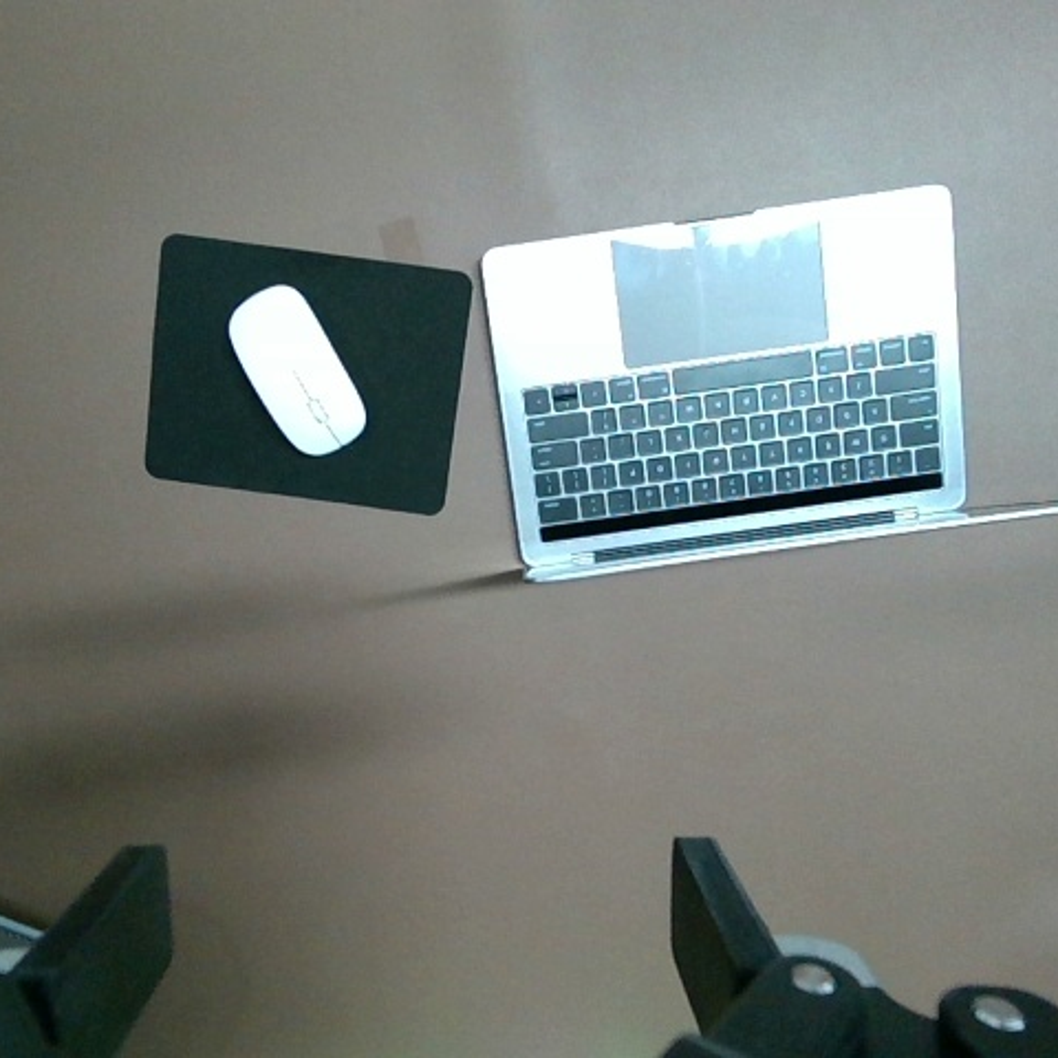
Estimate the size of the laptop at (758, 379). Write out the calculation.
Actual span ≈ 30.1 cm
Endpoints: (500, 415), (957, 353)
Span in pixels = √((957 - 500)² + (415 - 353)²) = 461 px
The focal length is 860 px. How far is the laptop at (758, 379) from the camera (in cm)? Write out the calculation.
Distance = focal length · actual span / span in pixels = 860 · 30.1 / 461 = 56.2 cm
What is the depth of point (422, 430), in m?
0.574
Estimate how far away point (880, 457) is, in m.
0.566
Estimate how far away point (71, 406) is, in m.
0.575
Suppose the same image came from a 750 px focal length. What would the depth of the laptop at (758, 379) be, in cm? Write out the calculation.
Distance = focal length · actual span / span in pixels = 750 · 30.1 / 461 = 49.0 cm
